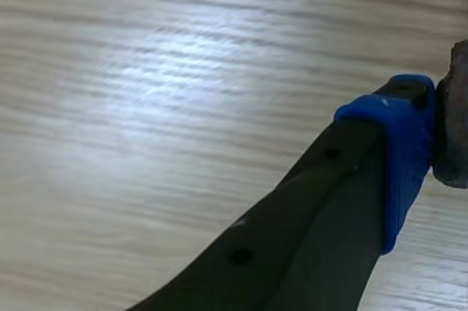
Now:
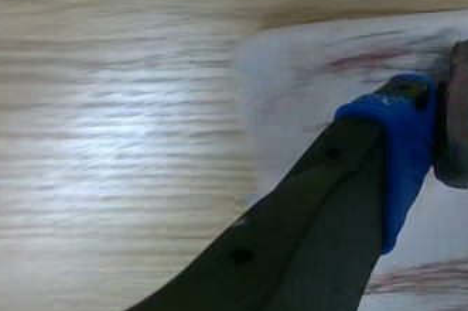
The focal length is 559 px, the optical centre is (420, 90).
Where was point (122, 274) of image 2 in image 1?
hidden
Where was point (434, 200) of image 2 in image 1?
out of view
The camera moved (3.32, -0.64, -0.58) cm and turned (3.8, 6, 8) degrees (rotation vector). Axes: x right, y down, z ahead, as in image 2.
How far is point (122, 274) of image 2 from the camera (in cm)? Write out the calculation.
In image 1: hidden, so can't triangulate
Estimated depth ~ 16.3 cm
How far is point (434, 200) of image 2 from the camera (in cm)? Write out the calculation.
In image 1: out of view, so can't triangulate
Estimated depth ~ 12.7 cm
